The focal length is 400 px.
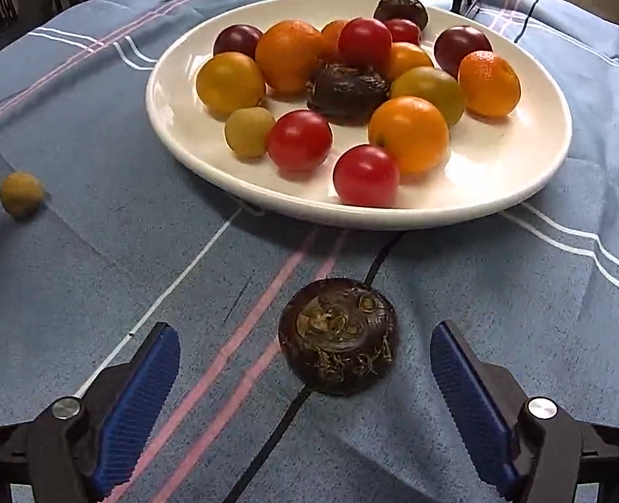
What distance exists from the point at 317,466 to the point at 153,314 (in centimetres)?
9.0

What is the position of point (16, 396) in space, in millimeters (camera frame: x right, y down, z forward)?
(-125, 65, 131)

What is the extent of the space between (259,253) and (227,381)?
59mm

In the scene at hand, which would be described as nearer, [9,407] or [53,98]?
[9,407]

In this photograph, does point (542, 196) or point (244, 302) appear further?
point (542, 196)

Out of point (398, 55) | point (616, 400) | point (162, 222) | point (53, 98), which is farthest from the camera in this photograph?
point (53, 98)

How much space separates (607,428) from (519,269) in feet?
0.36

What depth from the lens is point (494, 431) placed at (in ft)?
0.23

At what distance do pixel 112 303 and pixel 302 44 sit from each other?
0.559 feet

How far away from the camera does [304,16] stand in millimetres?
288

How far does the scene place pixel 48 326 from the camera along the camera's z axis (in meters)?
0.15

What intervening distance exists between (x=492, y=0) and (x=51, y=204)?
1.655 ft

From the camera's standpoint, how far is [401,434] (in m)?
0.12

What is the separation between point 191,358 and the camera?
14.9 cm

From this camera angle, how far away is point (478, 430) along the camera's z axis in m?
0.08

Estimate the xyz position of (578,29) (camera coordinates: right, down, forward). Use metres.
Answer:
(0.332, -0.263, 0.353)

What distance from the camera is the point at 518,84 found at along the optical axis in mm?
207

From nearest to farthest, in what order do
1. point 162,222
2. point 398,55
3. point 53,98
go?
point 162,222 → point 398,55 → point 53,98

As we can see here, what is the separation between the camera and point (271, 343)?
0.15m

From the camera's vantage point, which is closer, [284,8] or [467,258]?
[467,258]

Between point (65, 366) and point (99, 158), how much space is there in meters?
0.13

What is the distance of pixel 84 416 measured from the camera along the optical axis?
6.8cm

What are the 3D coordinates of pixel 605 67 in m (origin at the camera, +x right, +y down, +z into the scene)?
(0.307, -0.182, 0.299)
